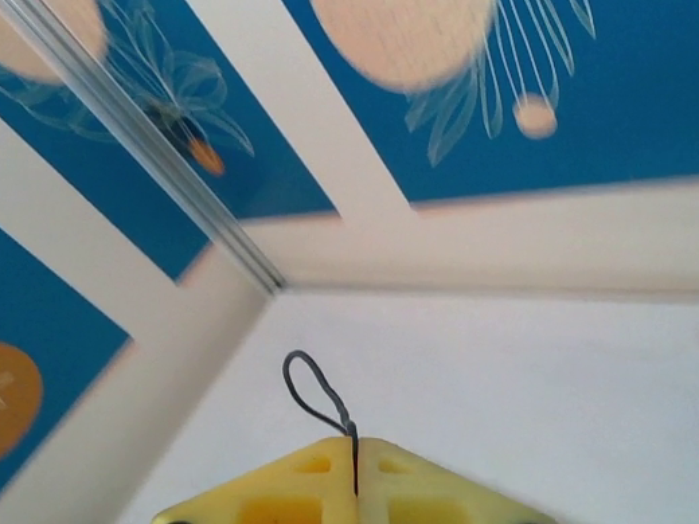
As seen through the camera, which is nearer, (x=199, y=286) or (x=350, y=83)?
(x=350, y=83)

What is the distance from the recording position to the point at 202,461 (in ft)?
2.35

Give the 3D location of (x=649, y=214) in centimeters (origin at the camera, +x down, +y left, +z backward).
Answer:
(-4.3, -26.9, -47.2)

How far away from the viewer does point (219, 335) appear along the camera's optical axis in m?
0.92

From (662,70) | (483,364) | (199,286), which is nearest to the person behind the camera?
(662,70)

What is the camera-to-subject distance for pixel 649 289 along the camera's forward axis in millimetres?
532

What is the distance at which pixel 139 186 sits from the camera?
2.695 feet

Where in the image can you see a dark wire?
(350,426)

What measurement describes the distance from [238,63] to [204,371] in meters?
0.53

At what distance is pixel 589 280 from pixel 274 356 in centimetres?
45.7

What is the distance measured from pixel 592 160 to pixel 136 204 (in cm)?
64.8

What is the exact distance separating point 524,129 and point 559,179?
6.1 cm

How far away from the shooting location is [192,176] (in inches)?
33.42

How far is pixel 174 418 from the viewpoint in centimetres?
86.2

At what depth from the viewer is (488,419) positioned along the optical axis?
1.720 ft

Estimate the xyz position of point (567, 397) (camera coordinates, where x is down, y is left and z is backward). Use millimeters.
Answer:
(128, -207, -496)

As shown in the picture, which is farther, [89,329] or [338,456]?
[89,329]

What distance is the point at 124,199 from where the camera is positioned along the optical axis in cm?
80.5
